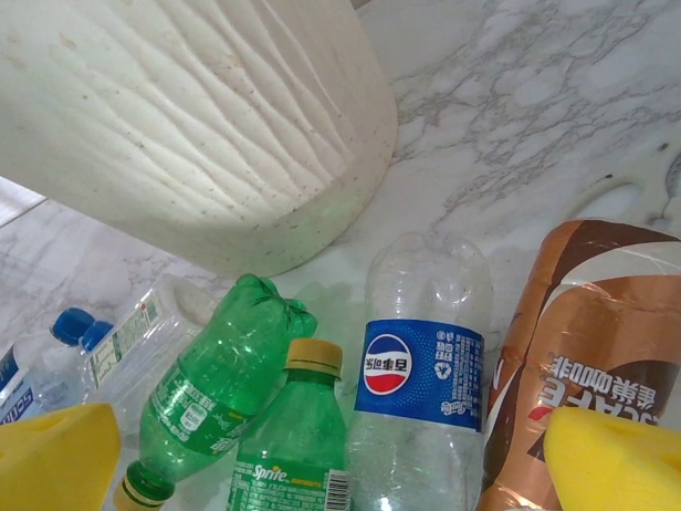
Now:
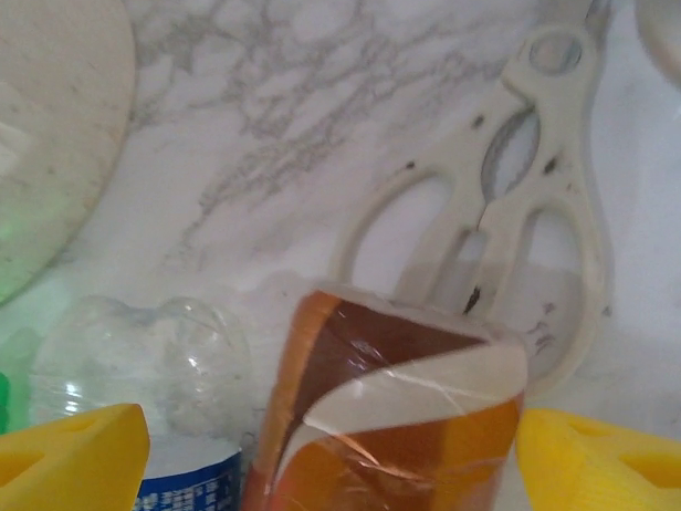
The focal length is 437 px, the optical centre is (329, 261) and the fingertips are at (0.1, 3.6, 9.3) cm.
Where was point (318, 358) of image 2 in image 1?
[570, 249]
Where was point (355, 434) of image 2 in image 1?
[597, 282]
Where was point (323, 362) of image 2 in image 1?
[574, 250]
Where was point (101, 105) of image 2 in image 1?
[383, 143]
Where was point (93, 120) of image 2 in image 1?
[378, 151]
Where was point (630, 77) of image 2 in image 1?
out of view
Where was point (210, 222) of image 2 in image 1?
[452, 217]
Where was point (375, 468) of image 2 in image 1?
[609, 299]
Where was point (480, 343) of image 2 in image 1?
[677, 239]
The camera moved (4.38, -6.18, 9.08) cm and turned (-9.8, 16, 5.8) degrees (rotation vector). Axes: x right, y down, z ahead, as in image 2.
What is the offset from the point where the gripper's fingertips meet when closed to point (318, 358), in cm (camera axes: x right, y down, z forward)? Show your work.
In image 1: (570, 249)
Lens distortion: small
Without the rotation = (570, 249) rotated by (9.8, -16, -5.8) degrees = (427, 161)
Parallax in y = 161 − 358 = -197 px
Pixels from centre = 161 − 261 = -100 px
Depth = (focal length × move down − pixels from centre × move ahead) ÷ parallax = (437 × (-6.18) − (-100) × 9.08) ÷ (-197) = (-2700.66 − (-908)) ÷ (-197) = -1792.66 ÷ (-197) = 9.1 cm
Right of the camera = (x − centre x) × depth ÷ focal length = (318 − 329) × 9.1 ÷ 437 = -0.2 cm
Down from the camera = (y − centre y) × depth ÷ focal length = (358 − 261) × 9.1 ÷ 437 = 2.0 cm
Offset = (right, down, depth) − fingertips = (-0.2, 2.0, 9.1) − (0.1, 3.6, 9.3) = (-0.3, -1.6, -0.2) cm
If I closed now, would that point be between the fingertips? maybe
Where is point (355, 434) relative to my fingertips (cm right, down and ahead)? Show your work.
In image 1: (597, 282)
Lens distortion: small
Without the rotation = (597, 282) rotated by (9.8, -16, -5.8) degrees = (449, 190)
Parallax in y = 190 − 434 = -244 px
Pixels from centre = 190 − 261 = -71 px
Depth = (focal length × move down − pixels from centre × move ahead) ÷ parallax = (437 × (-6.18) − (-71) × 9.08) ÷ (-244) = (-2700.66 − (-644.68)) ÷ (-244) = -2055.98 ÷ (-244) = 8.4 cm
Right of the camera = (x − centre x) × depth ÷ focal length = (355 − 329) × 8.4 ÷ 437 = 0.5 cm
Down from the camera = (y − centre y) × depth ÷ focal length = (434 − 261) × 8.4 ÷ 437 = 3.3 cm
Offset = (right, down, depth) − fingertips = (0.5, 3.3, 8.4) − (0.1, 3.6, 9.3) = (0.4, -0.3, -0.9) cm
If I closed now, would that point be between the fingertips? yes
